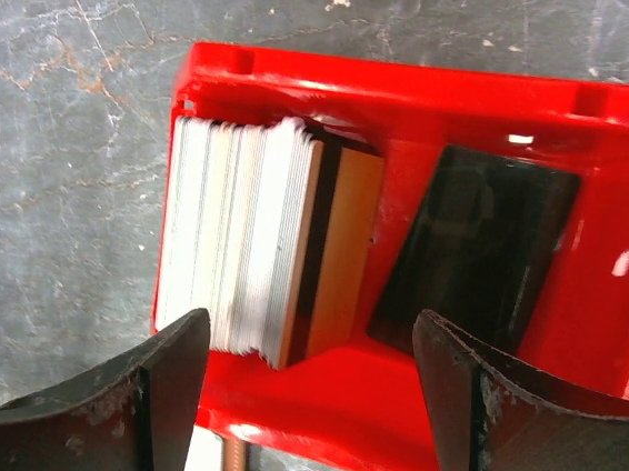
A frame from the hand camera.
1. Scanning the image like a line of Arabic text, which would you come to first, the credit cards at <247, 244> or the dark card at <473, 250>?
The dark card.
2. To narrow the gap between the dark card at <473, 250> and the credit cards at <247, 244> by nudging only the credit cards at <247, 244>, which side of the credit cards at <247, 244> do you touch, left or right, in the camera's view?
Left.
